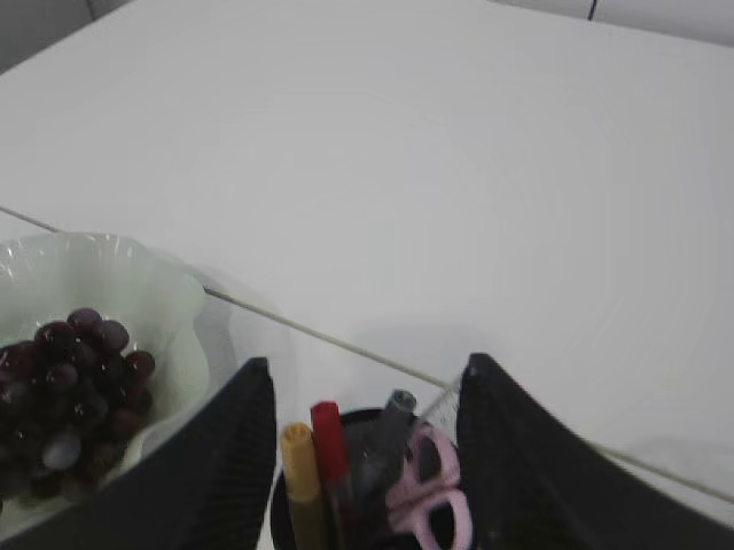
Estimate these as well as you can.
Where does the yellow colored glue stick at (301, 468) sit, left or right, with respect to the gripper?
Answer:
left
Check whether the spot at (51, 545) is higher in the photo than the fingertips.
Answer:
no
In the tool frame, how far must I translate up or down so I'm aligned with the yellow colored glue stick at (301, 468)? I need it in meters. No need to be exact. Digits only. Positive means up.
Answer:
-0.09
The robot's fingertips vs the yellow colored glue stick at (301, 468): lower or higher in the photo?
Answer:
higher
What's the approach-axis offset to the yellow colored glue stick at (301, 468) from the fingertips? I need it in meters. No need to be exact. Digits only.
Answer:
0.06
